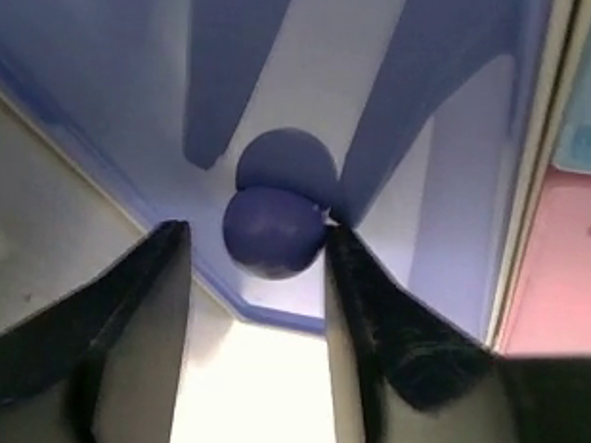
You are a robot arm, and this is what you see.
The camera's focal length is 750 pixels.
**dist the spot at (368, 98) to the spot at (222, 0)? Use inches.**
1.0 in

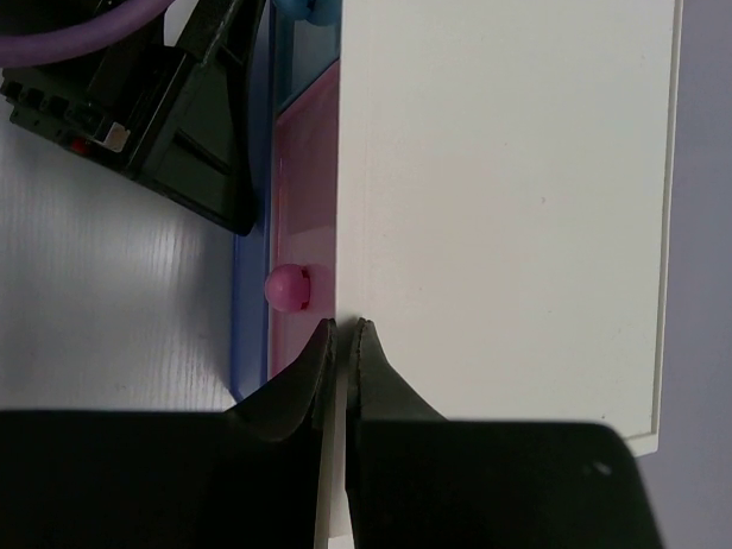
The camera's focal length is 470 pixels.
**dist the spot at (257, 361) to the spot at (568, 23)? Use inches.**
8.5 in

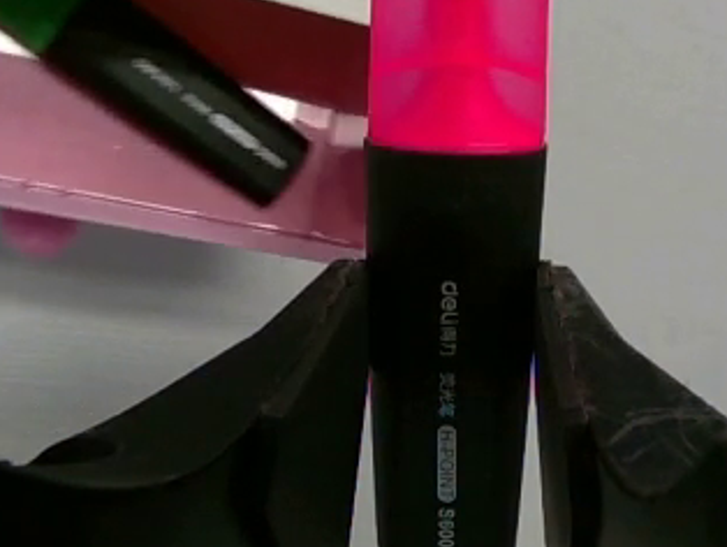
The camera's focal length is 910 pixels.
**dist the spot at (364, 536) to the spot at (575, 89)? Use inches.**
8.2 in

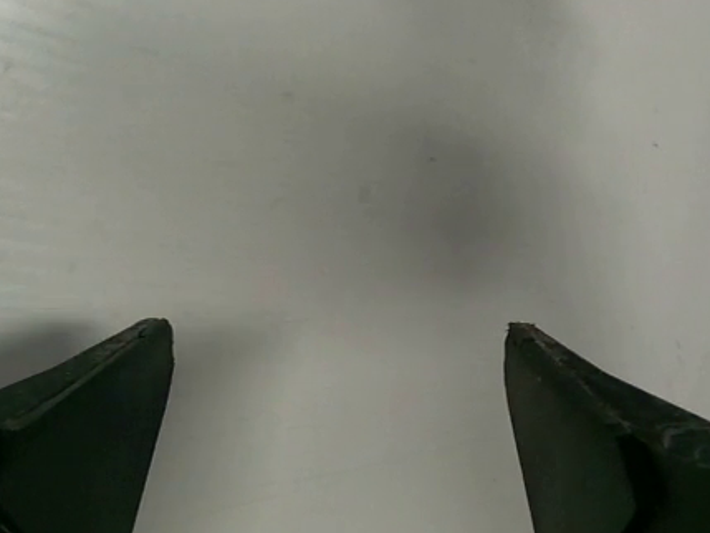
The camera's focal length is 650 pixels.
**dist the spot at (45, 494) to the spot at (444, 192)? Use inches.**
8.0 in

